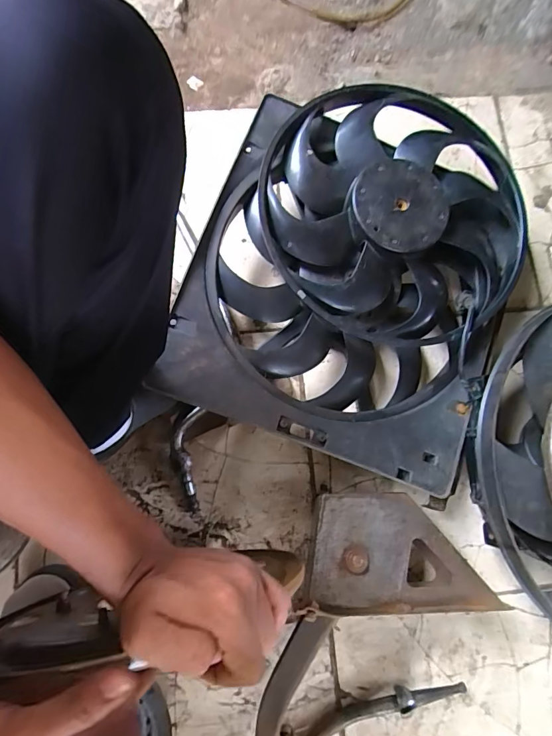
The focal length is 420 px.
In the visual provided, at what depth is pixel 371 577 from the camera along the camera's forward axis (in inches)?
19.72

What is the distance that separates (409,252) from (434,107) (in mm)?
225

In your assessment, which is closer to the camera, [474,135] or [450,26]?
[474,135]

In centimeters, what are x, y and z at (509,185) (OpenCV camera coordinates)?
(31.5, -24.6, 56.5)

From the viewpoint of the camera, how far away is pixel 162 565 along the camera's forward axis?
0.296 m

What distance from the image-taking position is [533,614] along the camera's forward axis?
0.554 metres

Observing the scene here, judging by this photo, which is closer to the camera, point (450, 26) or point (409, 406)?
point (409, 406)

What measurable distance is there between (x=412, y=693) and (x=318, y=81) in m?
0.892

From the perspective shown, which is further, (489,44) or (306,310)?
(489,44)

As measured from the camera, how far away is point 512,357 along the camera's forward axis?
511mm

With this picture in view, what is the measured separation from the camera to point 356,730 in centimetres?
52.8

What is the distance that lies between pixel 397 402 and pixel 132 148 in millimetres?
441

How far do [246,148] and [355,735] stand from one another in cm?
78.0

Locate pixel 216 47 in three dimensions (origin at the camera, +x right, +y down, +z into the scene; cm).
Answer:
(-9.9, -53.6, 70.2)

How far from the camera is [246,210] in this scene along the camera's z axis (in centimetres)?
59.4

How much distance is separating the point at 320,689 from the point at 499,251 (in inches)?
25.17

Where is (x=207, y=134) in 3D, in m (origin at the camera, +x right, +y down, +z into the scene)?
(-0.112, -0.382, 0.688)

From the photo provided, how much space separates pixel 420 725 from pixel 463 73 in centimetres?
91.9

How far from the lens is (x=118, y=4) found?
227 millimetres

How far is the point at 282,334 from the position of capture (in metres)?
0.604

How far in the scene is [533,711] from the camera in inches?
20.98
